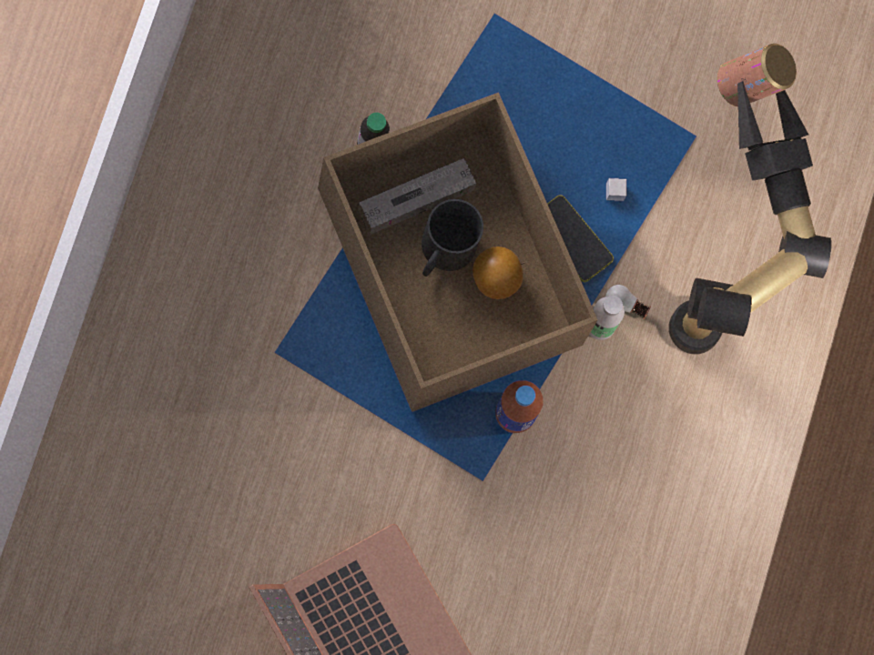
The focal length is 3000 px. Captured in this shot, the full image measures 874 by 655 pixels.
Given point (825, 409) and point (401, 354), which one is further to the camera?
point (825, 409)

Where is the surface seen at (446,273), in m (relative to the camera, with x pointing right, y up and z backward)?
(0.015, 0.088, -4.857)

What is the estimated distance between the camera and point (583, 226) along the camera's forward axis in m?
4.89

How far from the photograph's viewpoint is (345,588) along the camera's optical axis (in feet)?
15.45

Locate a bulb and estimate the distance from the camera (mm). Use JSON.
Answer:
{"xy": [628, 300], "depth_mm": 4842}

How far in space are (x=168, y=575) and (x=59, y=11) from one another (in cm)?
148.1

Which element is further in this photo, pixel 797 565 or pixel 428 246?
pixel 797 565

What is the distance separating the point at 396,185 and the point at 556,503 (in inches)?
22.91

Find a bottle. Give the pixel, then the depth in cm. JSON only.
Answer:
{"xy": [607, 317], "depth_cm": 475.1}

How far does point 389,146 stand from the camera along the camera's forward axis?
4778 millimetres

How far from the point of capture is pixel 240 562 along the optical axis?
4717 mm

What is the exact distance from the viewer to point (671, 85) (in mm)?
4976

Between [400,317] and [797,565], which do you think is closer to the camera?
[400,317]

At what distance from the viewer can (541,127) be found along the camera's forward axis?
16.191 ft

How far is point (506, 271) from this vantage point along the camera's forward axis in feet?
15.68

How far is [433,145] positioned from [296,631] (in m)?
0.84

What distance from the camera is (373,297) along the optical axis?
4746 mm

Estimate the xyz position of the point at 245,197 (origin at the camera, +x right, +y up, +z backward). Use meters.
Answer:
(-0.310, 0.210, -4.862)

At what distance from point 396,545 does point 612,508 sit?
0.35 m
